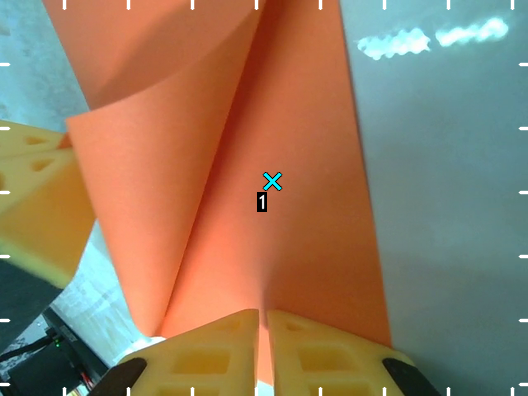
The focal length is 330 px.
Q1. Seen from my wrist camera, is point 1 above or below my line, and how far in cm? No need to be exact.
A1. up by 5

